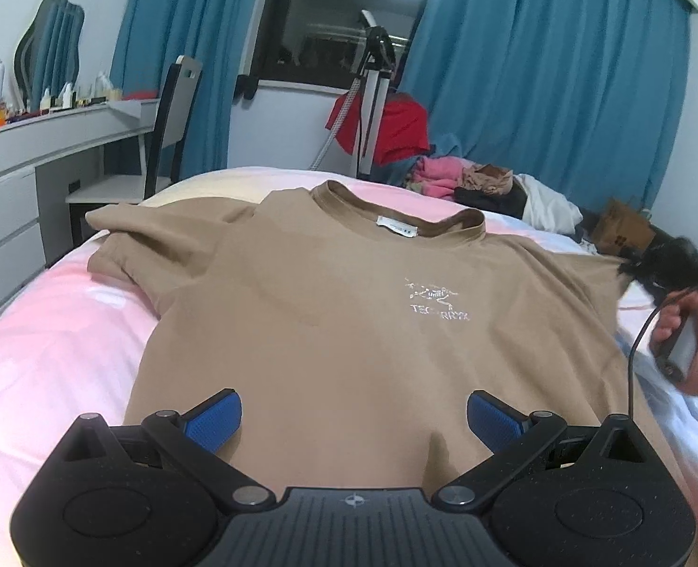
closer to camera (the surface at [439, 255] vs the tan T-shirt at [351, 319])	the tan T-shirt at [351, 319]
